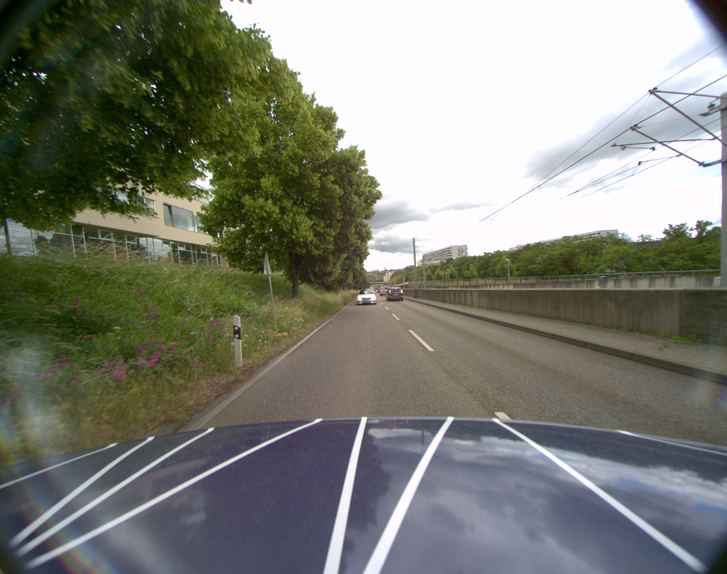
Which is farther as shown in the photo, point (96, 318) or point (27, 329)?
point (96, 318)

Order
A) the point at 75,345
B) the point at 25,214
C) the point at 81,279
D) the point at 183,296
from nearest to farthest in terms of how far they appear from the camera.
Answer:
the point at 75,345 → the point at 25,214 → the point at 81,279 → the point at 183,296

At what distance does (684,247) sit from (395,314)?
193 feet

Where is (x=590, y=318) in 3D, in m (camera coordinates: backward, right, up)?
(-7.36, 6.51, -0.84)

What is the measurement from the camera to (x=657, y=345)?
560 centimetres

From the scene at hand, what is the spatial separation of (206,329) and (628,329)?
34.1 ft

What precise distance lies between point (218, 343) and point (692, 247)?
66584mm

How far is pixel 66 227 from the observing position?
5755 mm

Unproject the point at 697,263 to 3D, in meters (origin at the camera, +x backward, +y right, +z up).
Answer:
(-39.78, 51.78, 4.09)

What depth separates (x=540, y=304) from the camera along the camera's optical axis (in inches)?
370

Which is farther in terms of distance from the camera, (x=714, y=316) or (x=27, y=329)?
(x=714, y=316)

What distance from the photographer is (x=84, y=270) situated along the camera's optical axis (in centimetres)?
661

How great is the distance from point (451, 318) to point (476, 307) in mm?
2634

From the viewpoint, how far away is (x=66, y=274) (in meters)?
6.45

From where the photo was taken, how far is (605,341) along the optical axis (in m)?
6.28

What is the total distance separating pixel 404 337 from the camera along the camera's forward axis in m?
8.62

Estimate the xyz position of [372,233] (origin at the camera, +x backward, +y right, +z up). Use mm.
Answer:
(-16175, 457, 3594)

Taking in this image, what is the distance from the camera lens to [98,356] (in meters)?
3.82

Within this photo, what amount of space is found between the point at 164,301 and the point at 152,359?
4.53 metres

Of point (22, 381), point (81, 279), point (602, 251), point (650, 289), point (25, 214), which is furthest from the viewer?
point (602, 251)

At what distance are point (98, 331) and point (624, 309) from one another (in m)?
11.4

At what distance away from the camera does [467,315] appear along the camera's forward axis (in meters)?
12.8

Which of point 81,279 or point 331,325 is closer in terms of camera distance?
point 81,279
